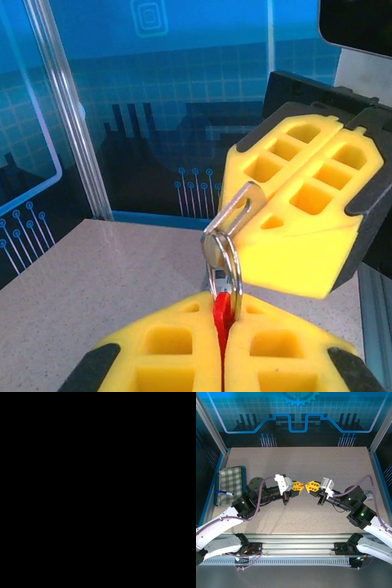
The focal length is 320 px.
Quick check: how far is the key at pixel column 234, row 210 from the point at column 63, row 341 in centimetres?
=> 56.6 cm
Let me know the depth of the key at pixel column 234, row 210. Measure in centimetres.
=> 9.2 cm
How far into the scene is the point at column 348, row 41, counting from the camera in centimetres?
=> 11.5 cm
